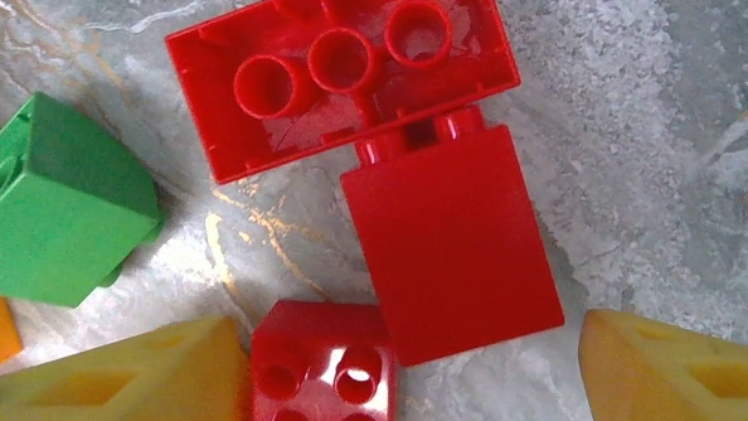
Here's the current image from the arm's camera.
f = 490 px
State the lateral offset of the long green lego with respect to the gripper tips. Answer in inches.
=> left by 2.6
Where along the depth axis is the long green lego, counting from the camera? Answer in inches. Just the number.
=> 3.9
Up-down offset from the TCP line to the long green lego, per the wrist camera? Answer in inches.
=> up by 0.7
